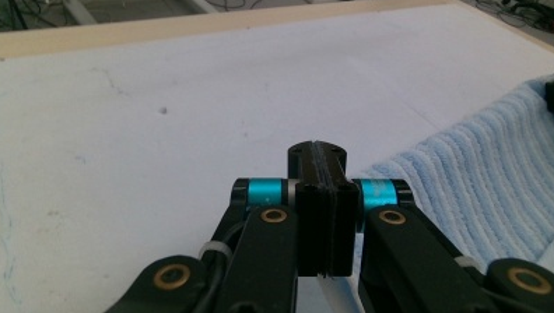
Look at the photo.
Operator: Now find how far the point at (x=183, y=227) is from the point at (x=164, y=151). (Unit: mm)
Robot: 53 millimetres
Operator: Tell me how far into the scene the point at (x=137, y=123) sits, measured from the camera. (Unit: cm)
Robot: 19 centimetres
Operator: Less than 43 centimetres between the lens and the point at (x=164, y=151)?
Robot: Yes
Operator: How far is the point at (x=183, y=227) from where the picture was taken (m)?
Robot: 0.15 metres
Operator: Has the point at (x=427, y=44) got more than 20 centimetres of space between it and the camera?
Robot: Yes
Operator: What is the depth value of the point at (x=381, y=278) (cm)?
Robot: 7 centimetres
